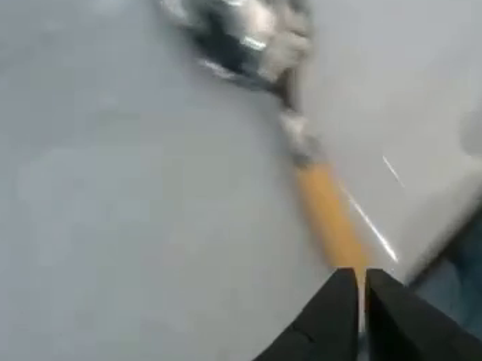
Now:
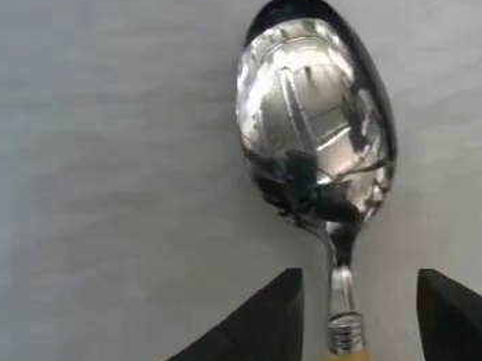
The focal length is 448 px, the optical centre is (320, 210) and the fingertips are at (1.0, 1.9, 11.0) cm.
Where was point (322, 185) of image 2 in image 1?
[259, 51]
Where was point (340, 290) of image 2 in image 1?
[295, 132]
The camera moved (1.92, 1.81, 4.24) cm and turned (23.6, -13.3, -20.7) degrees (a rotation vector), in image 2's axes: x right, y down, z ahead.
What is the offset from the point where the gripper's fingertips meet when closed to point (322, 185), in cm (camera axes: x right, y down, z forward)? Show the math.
Match in image 1: (259, 51)
Lens distortion: small
Without the rotation = (259, 51) rotated by (-23.6, 13.3, 20.7) degrees = (388, 246)
Parallax in x = 388 − 322 = 66 px
Pixels from centre = 388 − 320 = 68 px
Depth = (focal length × move right − pixels from centre × move ahead) ÷ parallax = (448 × 1.92 − 68 × 4.24) ÷ 66 = (860.16 − 288.32) ÷ 66 = 571.84 ÷ 66 = 8.7 cm
Right of the camera = (x − centre x) × depth ÷ focal length = (322 − 320) × 8.7 ÷ 448 = 0.0 cm
Down from the camera = (y − centre y) × depth ÷ focal length = (185 − 210) × 8.7 ÷ 448 = -0.5 cm
Offset = (right, down, depth) − fingertips = (0.0, -0.5, 8.7) − (1.0, 1.9, 11.0) = (-1.0, -2.4, -2.3) cm
Between the fingers? no
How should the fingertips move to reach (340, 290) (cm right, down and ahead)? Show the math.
Match in image 1: (295, 132)
Lens distortion: small
Without the rotation = (295, 132) rotated by (-23.6, 13.3, 20.7) degrees = (395, 332)
Parallax in x = 395 − 340 = 55 px
Pixels from centre = 395 − 320 = 75 px
Depth = (focal length × move right − pixels from centre × move ahead) ÷ parallax = (448 × 1.92 − 75 × 4.24) ÷ 55 = (860.16 − 318) ÷ 55 = 542.16 ÷ 55 = 9.9 cm
Right of the camera = (x − centre x) × depth ÷ focal length = (340 − 320) × 9.9 ÷ 448 = 0.4 cm
Down from the camera = (y − centre y) × depth ÷ focal length = (290 − 210) × 9.9 ÷ 448 = 1.8 cm
Offset = (right, down, depth) − fingertips = (0.4, 1.8, 9.9) − (1.0, 1.9, 11.0) = (-0.6, -0.1, -1.1) cm
Between the fingers? yes
